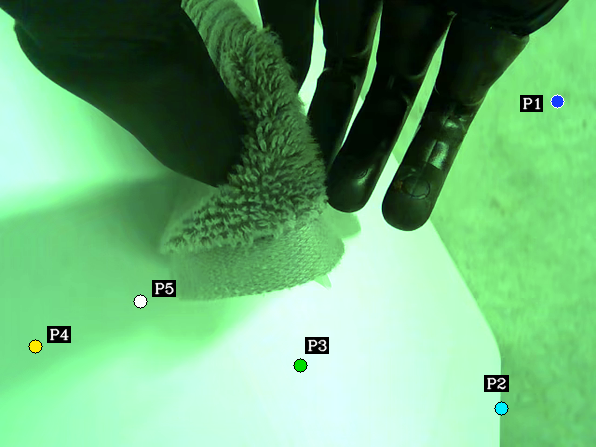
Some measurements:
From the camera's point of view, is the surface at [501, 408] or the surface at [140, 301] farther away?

the surface at [501, 408]

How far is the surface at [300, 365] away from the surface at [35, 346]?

0.150 m

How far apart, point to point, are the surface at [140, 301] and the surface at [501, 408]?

0.760 m

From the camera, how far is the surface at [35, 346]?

0.136 m

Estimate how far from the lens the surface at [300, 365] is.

0.237 m

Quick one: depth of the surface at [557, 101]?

0.541 m

